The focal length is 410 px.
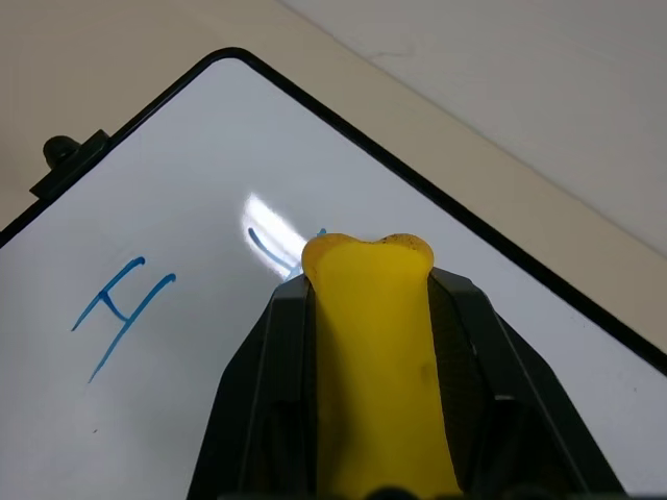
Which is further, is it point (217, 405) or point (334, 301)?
point (334, 301)

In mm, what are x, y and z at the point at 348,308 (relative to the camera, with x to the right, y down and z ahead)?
(4, 13, 91)

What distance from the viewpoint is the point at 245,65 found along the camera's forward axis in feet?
0.517

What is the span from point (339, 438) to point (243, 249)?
7.0 cm

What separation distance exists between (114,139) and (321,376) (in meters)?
0.124

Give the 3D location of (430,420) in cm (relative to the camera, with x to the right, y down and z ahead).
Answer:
(2.1, 3.5, 8.3)

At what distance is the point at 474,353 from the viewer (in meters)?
0.068

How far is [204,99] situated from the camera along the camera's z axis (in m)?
0.154

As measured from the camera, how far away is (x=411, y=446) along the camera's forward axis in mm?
81

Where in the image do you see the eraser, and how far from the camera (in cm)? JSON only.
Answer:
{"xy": [376, 344], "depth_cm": 8.9}

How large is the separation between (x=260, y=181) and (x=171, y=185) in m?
0.032

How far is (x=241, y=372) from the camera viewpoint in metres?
0.068

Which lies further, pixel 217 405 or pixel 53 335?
pixel 53 335

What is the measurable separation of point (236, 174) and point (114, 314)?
6.1 cm

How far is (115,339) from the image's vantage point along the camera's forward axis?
5.06 inches

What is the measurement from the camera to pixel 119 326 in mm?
130

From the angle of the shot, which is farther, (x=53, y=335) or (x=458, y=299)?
(x=53, y=335)

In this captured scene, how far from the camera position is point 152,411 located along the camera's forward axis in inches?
4.72
